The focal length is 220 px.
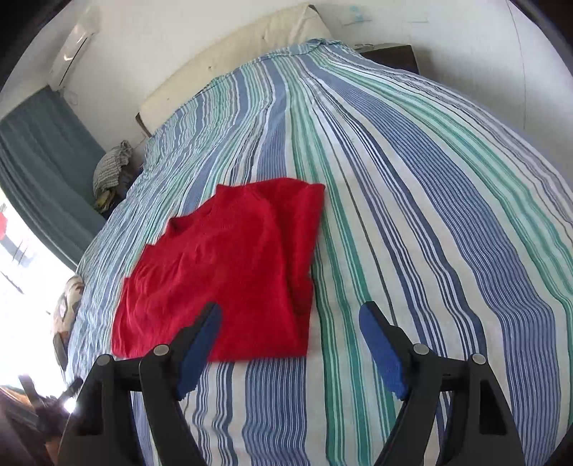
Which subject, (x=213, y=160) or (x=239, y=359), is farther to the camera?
(x=213, y=160)

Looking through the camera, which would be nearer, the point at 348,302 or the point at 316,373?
the point at 316,373

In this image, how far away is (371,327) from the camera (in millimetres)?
93

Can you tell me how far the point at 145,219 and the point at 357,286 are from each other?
63.7 centimetres

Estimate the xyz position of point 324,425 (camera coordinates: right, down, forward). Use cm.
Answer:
(2.4, 12.4, 11.5)

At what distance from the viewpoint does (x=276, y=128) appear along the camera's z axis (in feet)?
1.455

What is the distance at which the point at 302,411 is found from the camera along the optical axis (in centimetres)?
12.9

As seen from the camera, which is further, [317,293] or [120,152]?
[120,152]

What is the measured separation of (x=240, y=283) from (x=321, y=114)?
1.181 feet

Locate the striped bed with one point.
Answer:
(412, 215)

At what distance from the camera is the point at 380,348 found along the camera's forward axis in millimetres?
81

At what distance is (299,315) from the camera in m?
0.177

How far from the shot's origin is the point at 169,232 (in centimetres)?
36.6

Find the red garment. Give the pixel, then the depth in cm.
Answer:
[229,272], 23.3 cm

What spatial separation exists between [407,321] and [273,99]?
878mm

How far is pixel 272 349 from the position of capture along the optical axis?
16.5 centimetres

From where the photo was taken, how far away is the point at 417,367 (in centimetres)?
6.0

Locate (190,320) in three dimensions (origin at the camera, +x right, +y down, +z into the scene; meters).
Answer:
(-0.110, 0.081, 0.220)

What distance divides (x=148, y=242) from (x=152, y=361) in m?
0.470
